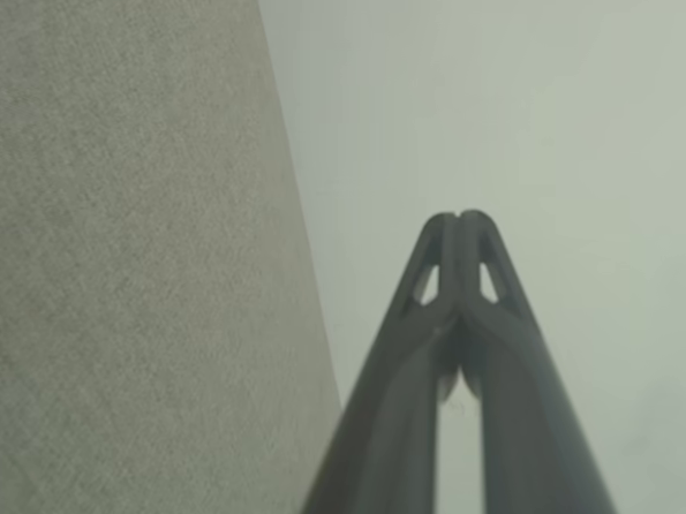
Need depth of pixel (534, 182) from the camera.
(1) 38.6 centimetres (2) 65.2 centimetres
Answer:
(2)
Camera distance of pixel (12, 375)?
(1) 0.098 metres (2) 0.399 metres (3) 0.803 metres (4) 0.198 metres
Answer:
(4)
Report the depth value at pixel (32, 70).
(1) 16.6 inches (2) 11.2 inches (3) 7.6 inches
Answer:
(3)
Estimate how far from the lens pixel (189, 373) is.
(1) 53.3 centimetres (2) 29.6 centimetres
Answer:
(2)
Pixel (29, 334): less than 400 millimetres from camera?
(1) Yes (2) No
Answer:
(1)
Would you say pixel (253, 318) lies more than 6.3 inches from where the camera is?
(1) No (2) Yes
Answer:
(2)
